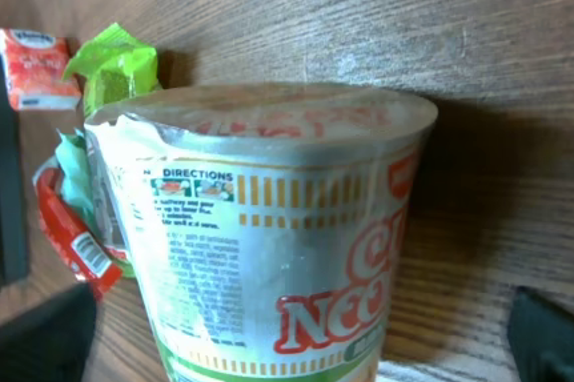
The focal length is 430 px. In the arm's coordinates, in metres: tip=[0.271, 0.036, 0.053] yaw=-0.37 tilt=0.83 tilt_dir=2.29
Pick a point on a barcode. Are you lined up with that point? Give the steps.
Barcode: pixel (85, 246)
Where the gripper would land, going straight down: (332, 292)
Gap right in the image ≈ -0.247 m
Gap up in the image ≈ -0.051 m (measured in the arm's xy plane; from this camera angle, the point appears above the landing spot)
Image right, in the arm's axes = (cos(yaw), sin(yaw)) = (cos(-0.37), sin(-0.37)) = (0.932, -0.362)
Image up, in the arm's axes = (-sin(yaw), cos(yaw)) = (0.362, 0.932)
Move = gap right × image right + gap up × image up = -0.247 × (0.932, -0.362) + (-0.051) × (0.362, 0.932) = (-0.249, 0.042) m
Target = tip + move = (0.271, 0.036) + (-0.249, 0.042) = (0.022, 0.078) m
Length of the move = √((-0.249)² + 0.042²) = 0.253 m
Lined up (within 0.02 m)? 0.253 ≥ 0.02, so no
